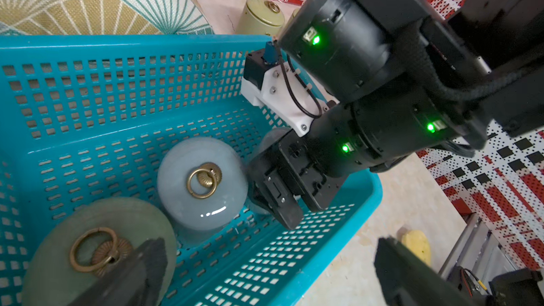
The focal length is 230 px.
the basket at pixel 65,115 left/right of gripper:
left
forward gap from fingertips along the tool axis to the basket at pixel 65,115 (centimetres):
14.1
